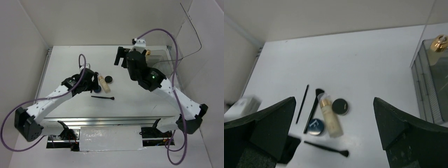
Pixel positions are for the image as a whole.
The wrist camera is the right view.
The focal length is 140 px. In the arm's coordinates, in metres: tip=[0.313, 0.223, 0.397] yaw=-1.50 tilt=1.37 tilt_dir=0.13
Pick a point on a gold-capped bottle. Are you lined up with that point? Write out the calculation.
Gold-capped bottle: at (438, 44)
Spot straight below the gripper: (368, 138)
Gap right in the image ≈ 0.214 m
Gap up in the image ≈ 0.196 m
Image right, in the arm's axes = (cos(yaw), sin(yaw)) = (cos(-1.50), sin(-1.50)) = (0.071, -0.997)
Image up, in the arm's axes = (-sin(yaw), cos(yaw)) = (0.997, 0.071)
Move = gap right * image right + gap up * image up = 0.214 * (0.071, -0.997) + 0.196 * (0.997, 0.071) = (0.211, -0.199) m
Target = tip + move = (0.313, 0.223) + (0.211, -0.199) = (0.524, 0.024) m
Distance to move = sqrt(0.211^2 + (-0.199)^2) = 0.290 m
Lined up (within 0.02 m)? 0.290 >= 0.02, so no
